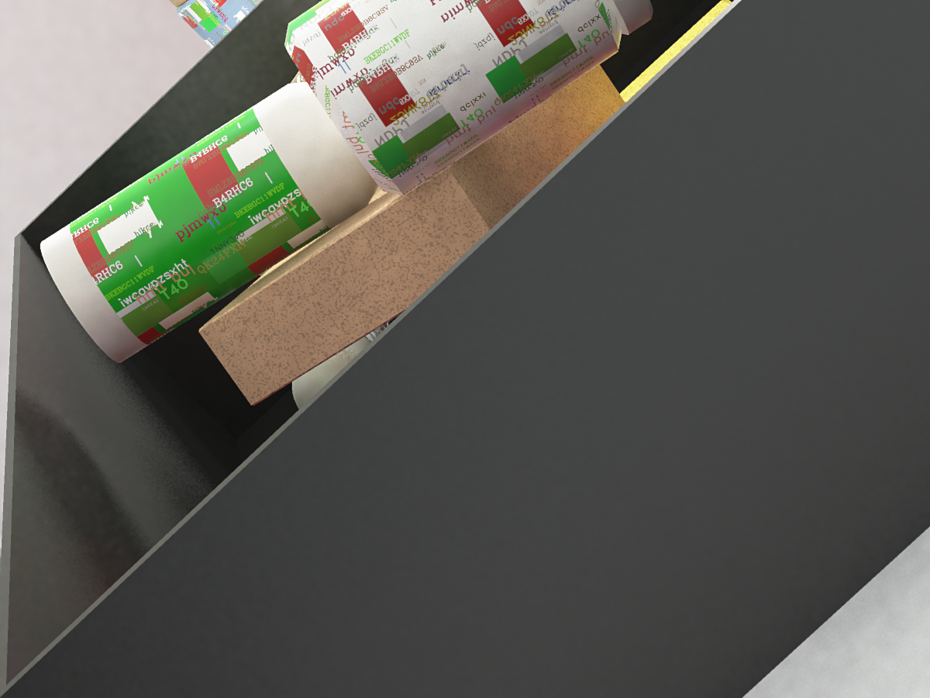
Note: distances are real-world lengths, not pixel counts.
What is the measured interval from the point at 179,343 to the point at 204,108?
0.13 m

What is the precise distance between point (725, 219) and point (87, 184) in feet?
2.08

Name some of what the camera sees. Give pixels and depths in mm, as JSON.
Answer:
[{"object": "bottle", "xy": [207, 222], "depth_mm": 1007}]

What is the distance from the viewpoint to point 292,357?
99.6 cm

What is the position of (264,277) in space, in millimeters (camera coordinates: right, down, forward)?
(-88, -31, 1043)

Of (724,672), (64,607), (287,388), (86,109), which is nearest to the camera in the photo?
(724,672)

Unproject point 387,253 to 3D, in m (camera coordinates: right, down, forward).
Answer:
(-0.032, -0.039, 0.964)

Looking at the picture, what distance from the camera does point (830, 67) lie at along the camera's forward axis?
0.71 m

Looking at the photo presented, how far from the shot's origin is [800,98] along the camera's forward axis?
710 mm

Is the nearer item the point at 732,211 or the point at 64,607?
the point at 732,211

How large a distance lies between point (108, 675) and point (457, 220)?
29.1 centimetres

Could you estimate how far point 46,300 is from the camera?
1.21 meters

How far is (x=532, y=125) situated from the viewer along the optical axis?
1.03 m

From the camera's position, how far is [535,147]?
1018 mm

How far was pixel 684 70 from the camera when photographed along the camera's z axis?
2.301 feet

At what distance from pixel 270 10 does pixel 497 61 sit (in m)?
0.39

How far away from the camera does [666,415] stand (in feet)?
2.40
